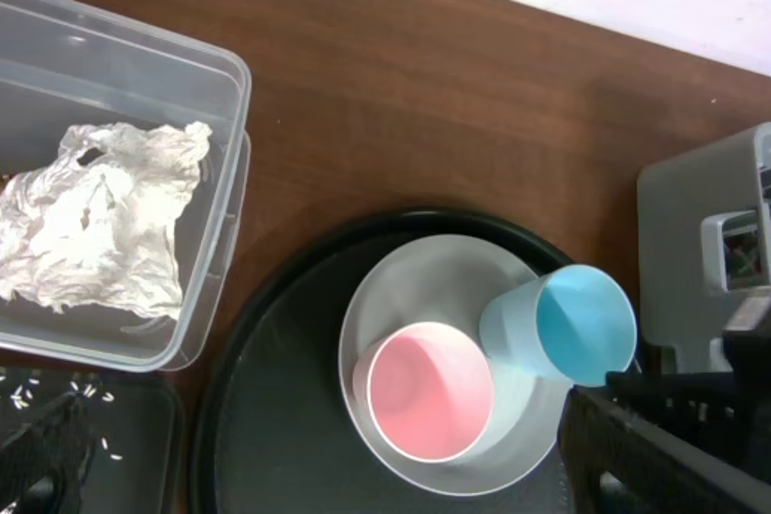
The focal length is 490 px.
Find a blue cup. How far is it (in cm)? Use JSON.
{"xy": [558, 325], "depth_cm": 36.0}
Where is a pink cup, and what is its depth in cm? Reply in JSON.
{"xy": [423, 385], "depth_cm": 29.0}
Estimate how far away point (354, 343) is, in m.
0.36
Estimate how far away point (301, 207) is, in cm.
38.0
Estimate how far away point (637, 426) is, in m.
0.07
